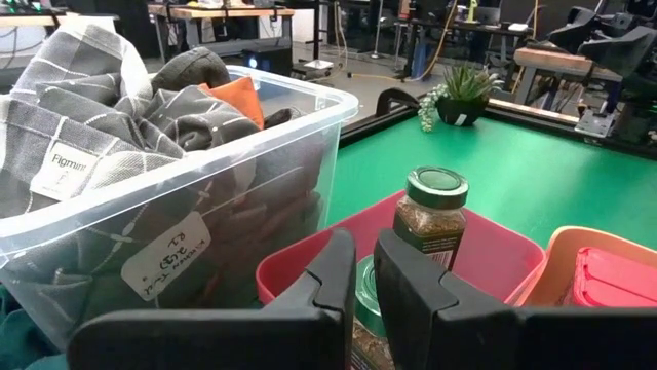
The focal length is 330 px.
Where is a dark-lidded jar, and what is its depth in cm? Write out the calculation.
Location: (429, 217)
Edges: (398, 203), (465, 225)
Size in pixels = √((465 − 398)² + (225 − 203)²) = 71 px
True size ≈ 5.2 cm
Depth = focal length × true size / size in pixels = 330 × 5.2 / 71 = 24.2 cm
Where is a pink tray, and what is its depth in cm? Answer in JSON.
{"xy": [500, 258], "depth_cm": 27.6}
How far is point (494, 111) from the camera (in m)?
0.743
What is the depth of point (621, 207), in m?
0.412
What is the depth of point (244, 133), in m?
0.233
